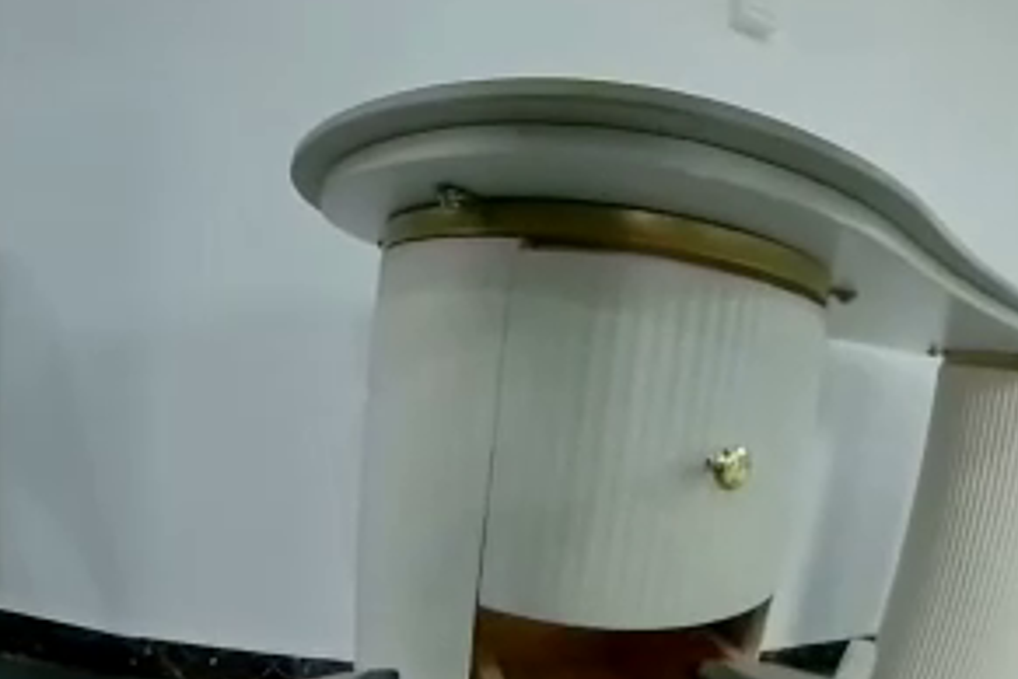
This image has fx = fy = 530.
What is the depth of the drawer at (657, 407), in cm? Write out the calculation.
Real size ≈ 21.2 cm
Edges: (635, 627), (672, 265)
Size in pixels = sqrt((672 - 635)^2 + (627 - 265)^2) = 364 px
Distance from the camera = focal length * real size / size in pixels = 530 * 21.2 / 364 = 30.9 cm
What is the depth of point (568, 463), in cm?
29.4
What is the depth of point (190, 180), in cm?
65.9
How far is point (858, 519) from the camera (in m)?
0.980
